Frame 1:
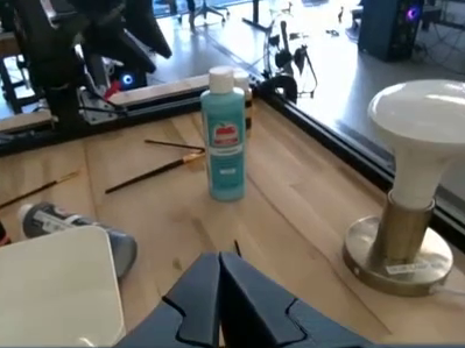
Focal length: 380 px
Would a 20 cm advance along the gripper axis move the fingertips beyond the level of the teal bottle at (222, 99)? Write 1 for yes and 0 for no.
0
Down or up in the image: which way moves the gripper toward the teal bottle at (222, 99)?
up
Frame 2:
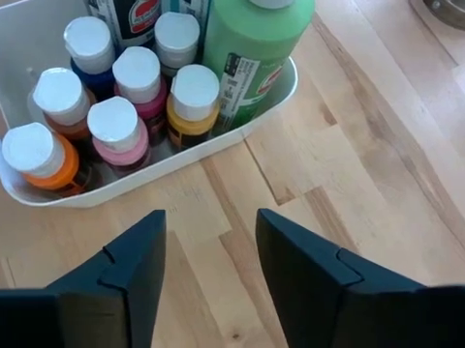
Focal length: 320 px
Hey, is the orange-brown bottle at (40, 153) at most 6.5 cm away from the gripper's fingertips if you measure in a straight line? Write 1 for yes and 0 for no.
0
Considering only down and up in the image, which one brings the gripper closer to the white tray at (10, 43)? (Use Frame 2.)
up
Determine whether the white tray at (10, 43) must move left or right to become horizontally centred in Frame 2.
right
